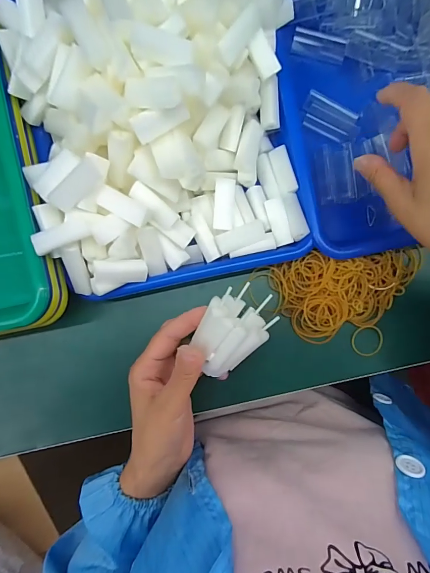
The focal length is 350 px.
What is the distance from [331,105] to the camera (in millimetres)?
362

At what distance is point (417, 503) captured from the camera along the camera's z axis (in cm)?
21.4

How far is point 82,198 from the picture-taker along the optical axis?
0.304 m

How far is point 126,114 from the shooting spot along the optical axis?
0.945ft

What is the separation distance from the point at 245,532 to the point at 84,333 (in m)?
0.242

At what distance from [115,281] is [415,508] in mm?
289

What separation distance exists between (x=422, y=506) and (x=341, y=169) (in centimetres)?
29.6

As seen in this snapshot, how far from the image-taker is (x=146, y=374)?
0.936 ft

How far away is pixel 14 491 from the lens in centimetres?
64.6

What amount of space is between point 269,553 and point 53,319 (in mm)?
263

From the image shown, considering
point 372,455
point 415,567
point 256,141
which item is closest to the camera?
point 415,567

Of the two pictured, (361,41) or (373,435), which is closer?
(373,435)

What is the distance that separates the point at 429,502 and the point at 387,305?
0.608ft

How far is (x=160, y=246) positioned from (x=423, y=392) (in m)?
0.609

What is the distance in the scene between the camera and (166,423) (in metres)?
0.263

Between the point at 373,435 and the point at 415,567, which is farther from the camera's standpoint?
the point at 373,435

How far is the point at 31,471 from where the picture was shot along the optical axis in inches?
22.41

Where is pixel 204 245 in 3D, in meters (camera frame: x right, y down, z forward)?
(-0.007, -0.035, 0.336)

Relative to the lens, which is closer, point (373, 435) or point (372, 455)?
point (372, 455)

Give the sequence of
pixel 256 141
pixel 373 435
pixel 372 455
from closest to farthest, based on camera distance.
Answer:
pixel 372 455 < pixel 373 435 < pixel 256 141

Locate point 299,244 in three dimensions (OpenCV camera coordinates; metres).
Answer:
(0.083, -0.037, 0.337)

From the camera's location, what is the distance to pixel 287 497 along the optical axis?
237 millimetres

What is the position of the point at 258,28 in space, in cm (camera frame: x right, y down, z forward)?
(3.9, -21.3, 31.2)
